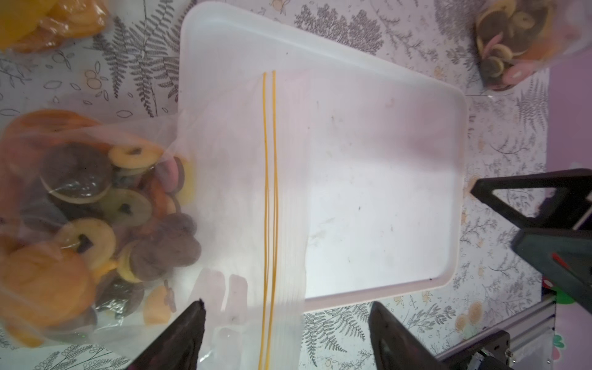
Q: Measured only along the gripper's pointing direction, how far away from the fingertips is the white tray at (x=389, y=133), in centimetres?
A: Still 20.3 centimetres.
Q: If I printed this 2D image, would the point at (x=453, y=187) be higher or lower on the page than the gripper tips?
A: In the 2D image, the point at (x=453, y=187) appears higher than the gripper tips.
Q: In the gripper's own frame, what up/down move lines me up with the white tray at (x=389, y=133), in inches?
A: Shift 1.3 inches up.
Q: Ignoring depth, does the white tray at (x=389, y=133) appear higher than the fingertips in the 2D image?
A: Yes.
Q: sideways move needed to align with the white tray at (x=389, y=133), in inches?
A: About 5.0 inches to the right, I think.
